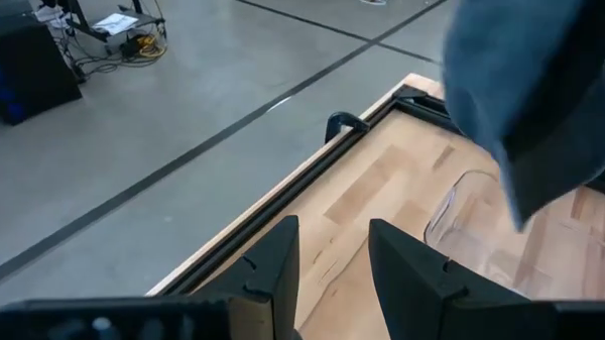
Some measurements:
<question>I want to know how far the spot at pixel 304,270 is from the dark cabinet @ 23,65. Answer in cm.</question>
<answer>282.8 centimetres</answer>
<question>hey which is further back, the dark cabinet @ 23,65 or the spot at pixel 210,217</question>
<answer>the dark cabinet @ 23,65</answer>
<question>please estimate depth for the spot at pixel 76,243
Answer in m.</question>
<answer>1.604 metres</answer>
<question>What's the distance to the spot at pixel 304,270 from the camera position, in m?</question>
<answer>0.452 metres</answer>
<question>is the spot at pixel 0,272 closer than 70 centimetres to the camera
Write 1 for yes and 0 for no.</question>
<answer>0</answer>
